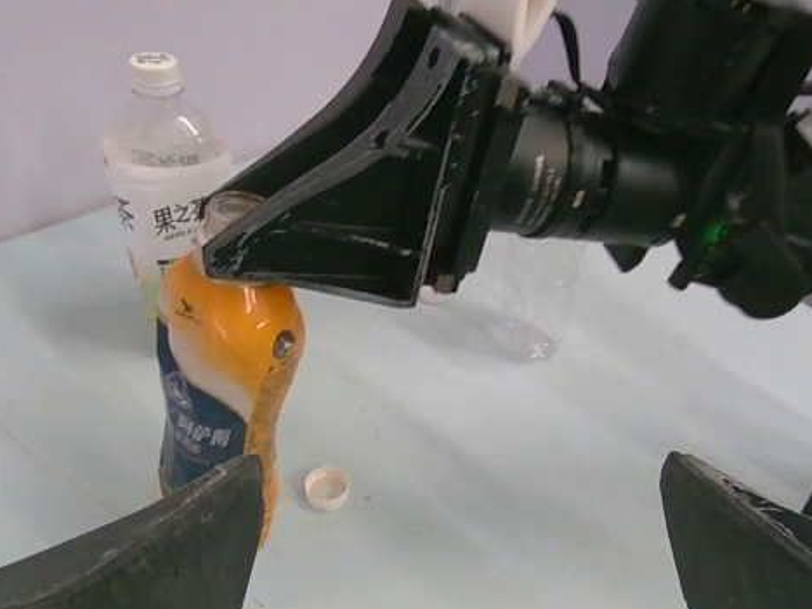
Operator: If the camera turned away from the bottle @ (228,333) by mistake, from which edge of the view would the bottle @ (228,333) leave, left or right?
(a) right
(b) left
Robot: b
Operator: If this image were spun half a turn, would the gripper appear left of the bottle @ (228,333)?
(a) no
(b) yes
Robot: b
